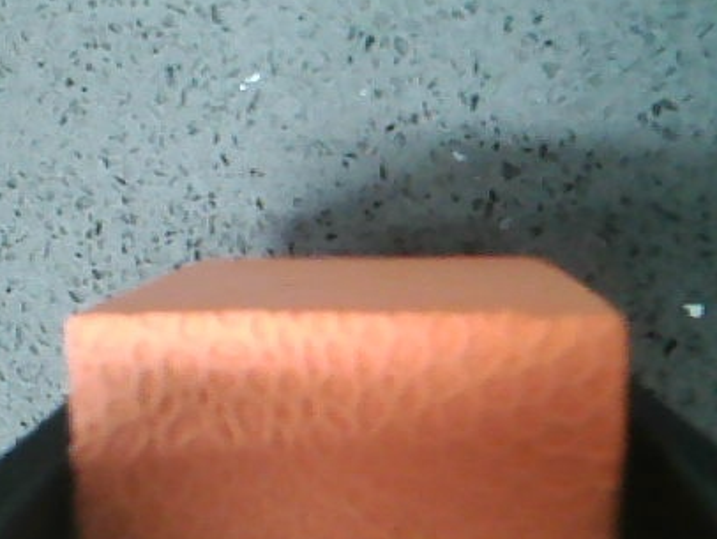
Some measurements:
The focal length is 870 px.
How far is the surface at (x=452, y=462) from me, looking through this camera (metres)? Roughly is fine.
It's 0.09 m away.

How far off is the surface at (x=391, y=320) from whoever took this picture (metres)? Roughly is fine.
Roughly 0.09 m from the viewpoint.

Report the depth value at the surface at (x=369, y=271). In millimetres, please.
Roughly 128 mm.

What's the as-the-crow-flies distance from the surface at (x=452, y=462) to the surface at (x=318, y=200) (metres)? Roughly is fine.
Roughly 0.09 m in a straight line.

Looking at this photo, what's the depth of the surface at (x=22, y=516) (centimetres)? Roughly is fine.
Estimated at 8 cm.

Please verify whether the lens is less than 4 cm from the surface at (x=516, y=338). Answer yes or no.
No.

